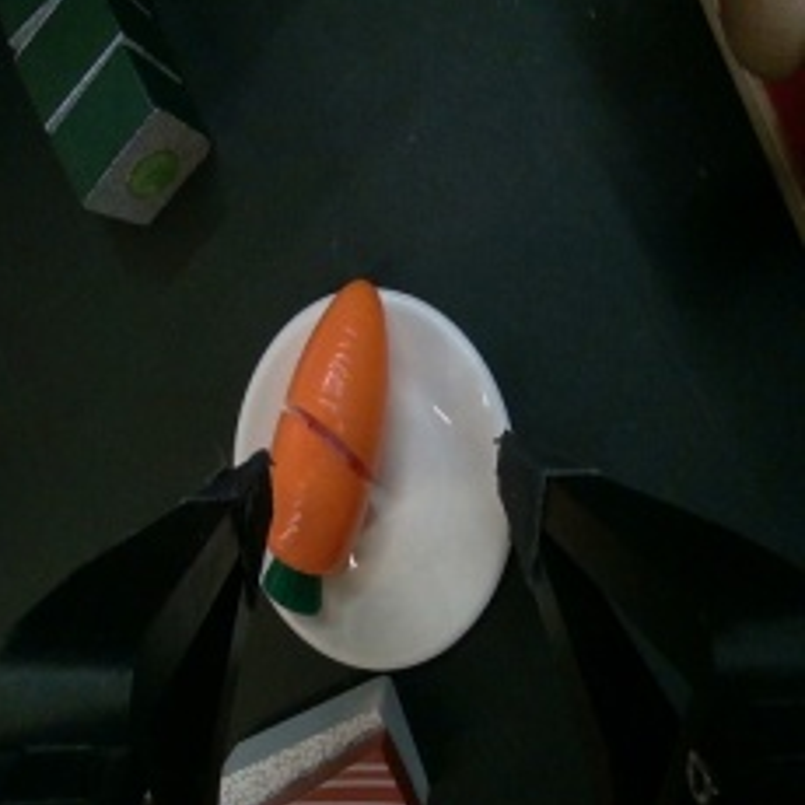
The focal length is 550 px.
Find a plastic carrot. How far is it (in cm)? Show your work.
Position in the image: (327, 446)
Edges: (274, 439), (378, 452)
Apparent size = √((378 - 274)² + (452 - 439)²) = 105 px
Real size ≈ 3.6 cm
Depth = focal length × real size / apparent size = 550 × 3.6 / 105 = 18.9 cm
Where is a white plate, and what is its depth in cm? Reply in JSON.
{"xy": [432, 547], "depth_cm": 20.5}
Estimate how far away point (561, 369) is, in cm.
19.5
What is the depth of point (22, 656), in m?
0.071
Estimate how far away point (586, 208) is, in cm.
19.1
